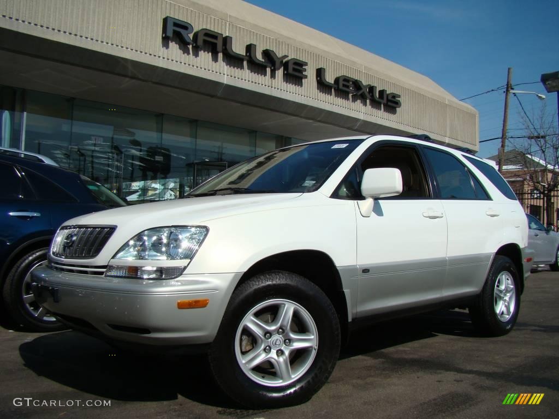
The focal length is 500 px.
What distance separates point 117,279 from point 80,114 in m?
11.3

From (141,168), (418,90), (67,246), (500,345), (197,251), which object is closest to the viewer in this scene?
(197,251)

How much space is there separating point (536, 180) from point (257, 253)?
22976mm

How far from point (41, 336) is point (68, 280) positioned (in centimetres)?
215

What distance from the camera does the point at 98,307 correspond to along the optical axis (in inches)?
107

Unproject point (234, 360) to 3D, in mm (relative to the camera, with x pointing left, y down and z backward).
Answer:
(253, 847, -2799)

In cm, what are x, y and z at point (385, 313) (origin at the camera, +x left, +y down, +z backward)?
(-78, 77, -369)

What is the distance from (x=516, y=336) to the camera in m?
5.03

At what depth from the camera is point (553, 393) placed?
3.31 metres

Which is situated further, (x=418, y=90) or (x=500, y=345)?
(x=418, y=90)

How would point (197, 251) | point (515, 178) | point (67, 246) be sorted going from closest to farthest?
point (197, 251)
point (67, 246)
point (515, 178)

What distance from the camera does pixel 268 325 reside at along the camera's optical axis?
117 inches

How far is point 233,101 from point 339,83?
345cm

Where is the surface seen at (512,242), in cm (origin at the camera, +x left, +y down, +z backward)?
(-234, 33, -501)

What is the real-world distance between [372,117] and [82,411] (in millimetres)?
13865

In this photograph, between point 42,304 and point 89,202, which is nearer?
point 42,304

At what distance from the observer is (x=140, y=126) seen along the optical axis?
13.9 metres

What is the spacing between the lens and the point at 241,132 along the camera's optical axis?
52.7ft

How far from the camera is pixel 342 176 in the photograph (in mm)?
3615

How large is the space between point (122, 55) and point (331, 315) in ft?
28.4

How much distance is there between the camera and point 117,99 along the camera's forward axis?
12680 mm

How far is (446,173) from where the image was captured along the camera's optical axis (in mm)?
4637

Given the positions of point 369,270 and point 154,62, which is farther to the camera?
point 154,62
